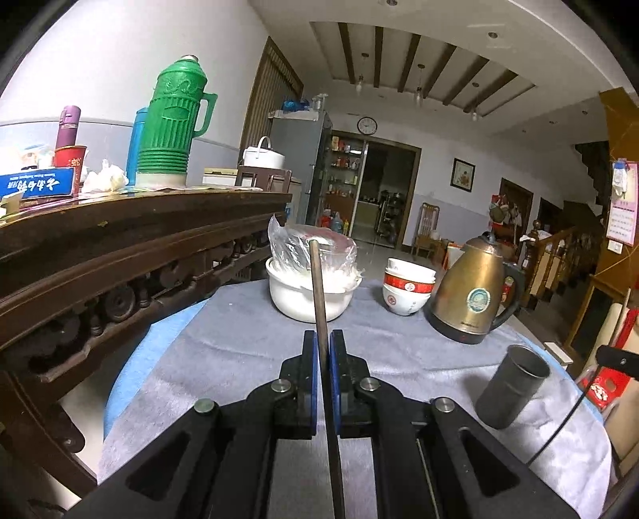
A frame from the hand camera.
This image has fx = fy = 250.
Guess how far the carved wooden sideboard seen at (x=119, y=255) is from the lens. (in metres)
Looks like 0.242 m.
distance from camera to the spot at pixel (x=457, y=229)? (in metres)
Looks like 4.156 m.
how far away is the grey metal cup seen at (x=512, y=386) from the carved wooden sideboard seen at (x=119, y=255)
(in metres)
Best guess: 0.528 m.
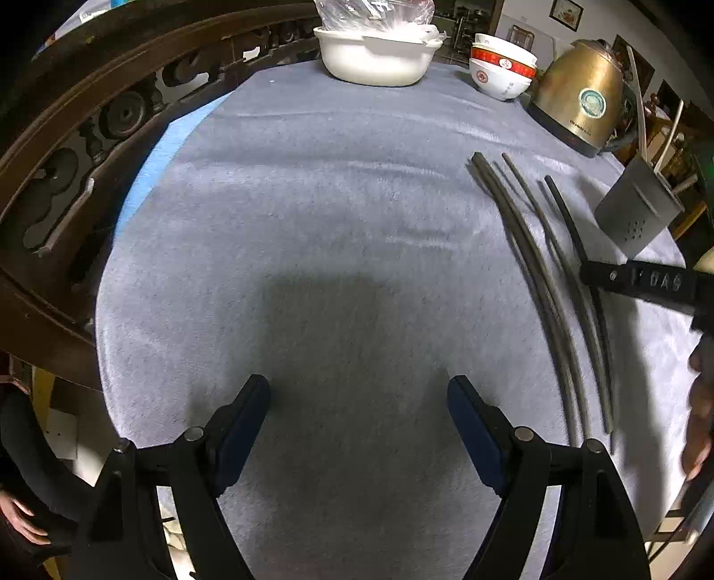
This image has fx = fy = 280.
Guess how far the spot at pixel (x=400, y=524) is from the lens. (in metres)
Looks like 0.093 m.
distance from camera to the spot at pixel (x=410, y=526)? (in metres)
Looks like 0.093 m.
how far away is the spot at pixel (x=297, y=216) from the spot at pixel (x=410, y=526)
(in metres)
Best guess: 0.180 m.
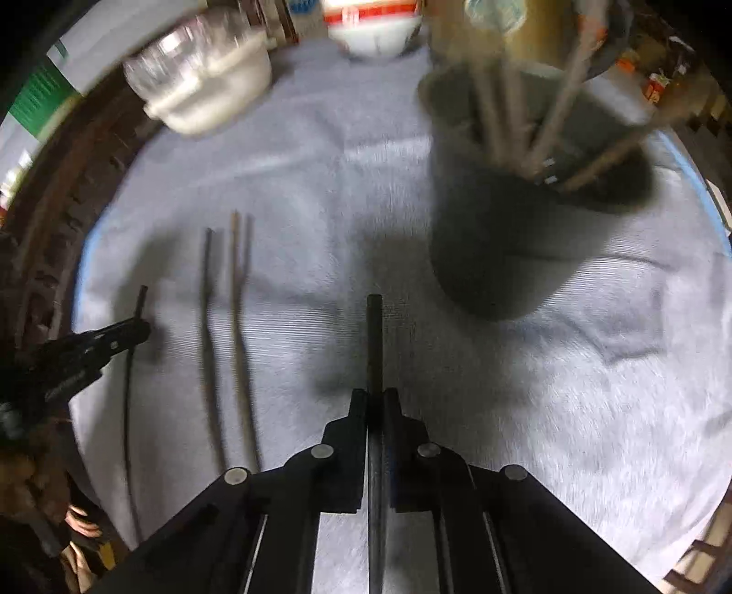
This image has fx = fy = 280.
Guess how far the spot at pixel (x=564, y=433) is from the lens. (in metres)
Looks like 0.110 m.
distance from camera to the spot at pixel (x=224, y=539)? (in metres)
Looks like 0.044 m.
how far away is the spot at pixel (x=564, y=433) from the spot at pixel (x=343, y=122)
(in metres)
Best guess: 0.274 m.
